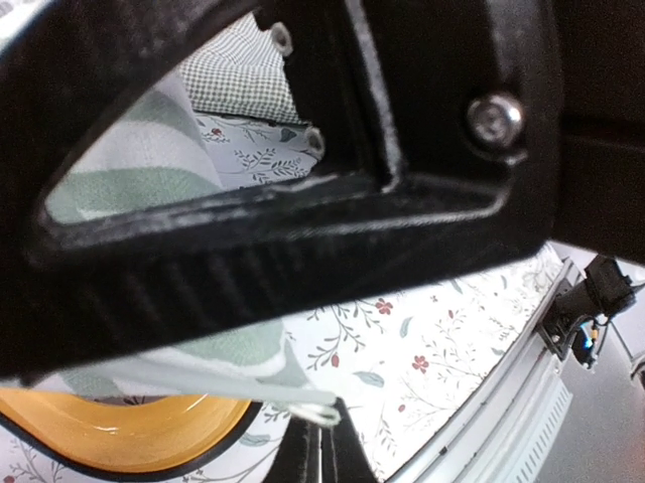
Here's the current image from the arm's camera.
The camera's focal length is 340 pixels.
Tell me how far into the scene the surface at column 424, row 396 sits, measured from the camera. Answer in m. 0.265
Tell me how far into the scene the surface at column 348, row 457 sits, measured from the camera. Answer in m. 0.063
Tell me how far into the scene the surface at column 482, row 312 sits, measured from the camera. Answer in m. 0.364
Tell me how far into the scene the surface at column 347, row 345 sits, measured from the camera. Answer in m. 0.268
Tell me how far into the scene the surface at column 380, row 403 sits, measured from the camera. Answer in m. 0.247
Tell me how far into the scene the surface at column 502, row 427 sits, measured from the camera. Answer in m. 0.275
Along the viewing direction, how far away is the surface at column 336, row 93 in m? 0.047
